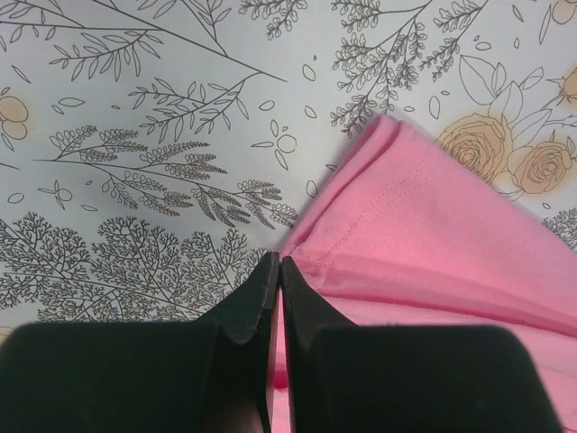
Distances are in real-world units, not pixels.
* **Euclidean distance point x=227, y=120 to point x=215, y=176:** 2.4 centimetres.
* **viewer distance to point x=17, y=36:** 12.3 centimetres.
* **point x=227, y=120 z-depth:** 14.3 centimetres.
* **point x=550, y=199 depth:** 17.6 centimetres.
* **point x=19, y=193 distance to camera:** 14.7 centimetres.
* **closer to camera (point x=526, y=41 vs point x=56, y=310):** Point x=526, y=41.
